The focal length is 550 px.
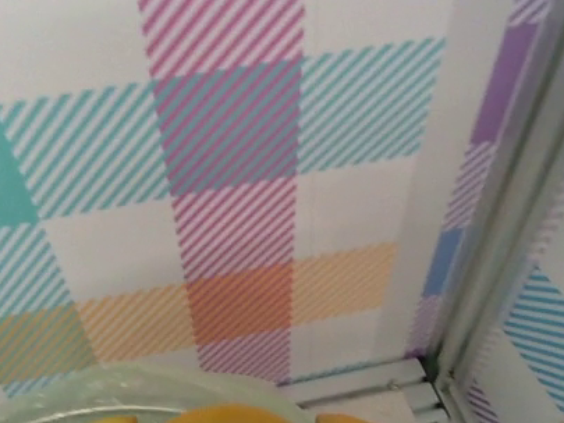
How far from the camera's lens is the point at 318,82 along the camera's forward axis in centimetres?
33.8

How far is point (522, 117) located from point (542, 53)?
44 mm

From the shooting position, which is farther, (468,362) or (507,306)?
(468,362)

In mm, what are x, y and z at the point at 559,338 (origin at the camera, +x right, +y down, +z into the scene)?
(212, 99, 441)

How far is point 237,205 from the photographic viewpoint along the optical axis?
15.16 inches

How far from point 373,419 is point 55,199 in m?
0.377

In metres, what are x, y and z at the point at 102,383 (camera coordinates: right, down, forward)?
(-0.074, 0.071, 0.215)

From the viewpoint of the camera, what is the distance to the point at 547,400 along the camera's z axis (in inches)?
18.30

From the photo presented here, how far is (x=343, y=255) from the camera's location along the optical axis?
1.489 feet

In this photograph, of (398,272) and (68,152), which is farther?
(398,272)

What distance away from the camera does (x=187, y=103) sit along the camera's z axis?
321mm

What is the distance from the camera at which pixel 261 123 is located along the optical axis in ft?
1.134

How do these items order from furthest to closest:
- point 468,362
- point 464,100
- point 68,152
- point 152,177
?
point 468,362, point 464,100, point 152,177, point 68,152

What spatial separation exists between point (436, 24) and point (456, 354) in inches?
13.40

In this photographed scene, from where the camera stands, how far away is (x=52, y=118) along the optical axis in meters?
0.301

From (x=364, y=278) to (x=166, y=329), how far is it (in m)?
0.176

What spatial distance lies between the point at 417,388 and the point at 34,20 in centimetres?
49.0

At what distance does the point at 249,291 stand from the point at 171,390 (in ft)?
0.778

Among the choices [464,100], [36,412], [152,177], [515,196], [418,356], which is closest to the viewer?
[36,412]

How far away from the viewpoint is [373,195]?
1.369 feet

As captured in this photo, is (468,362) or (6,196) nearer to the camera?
(6,196)

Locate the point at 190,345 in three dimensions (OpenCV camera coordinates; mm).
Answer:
(-82, 120, 478)

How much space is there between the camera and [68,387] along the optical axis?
21.2cm
